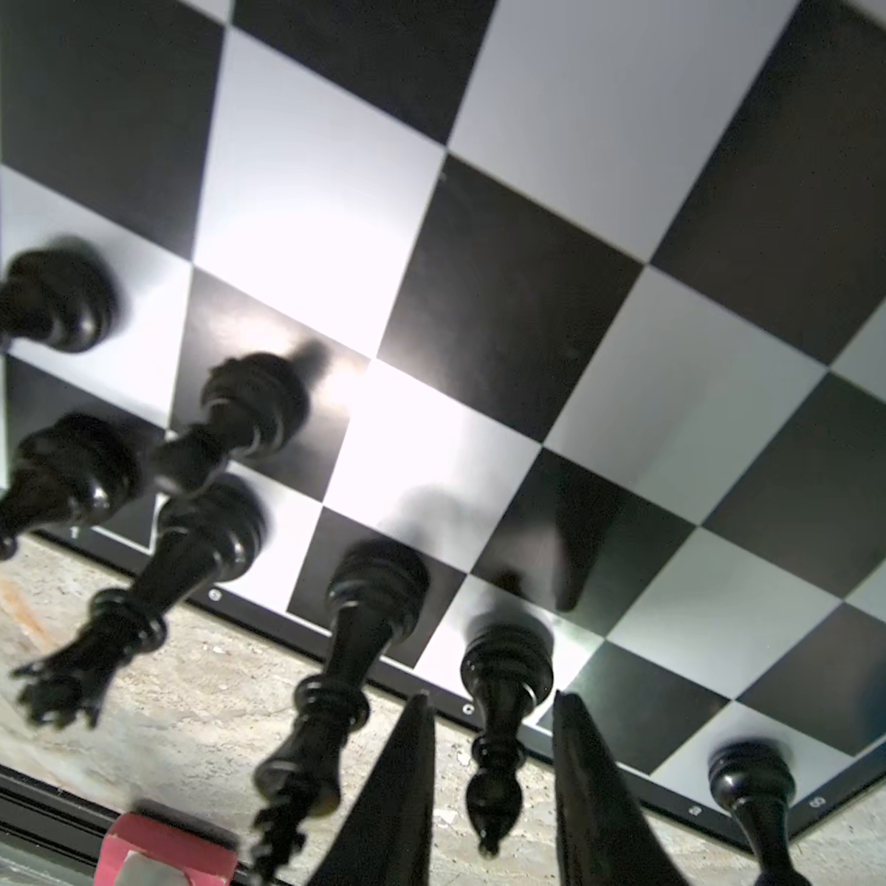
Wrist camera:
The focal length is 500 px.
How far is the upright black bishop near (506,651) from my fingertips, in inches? 0.5 inches.
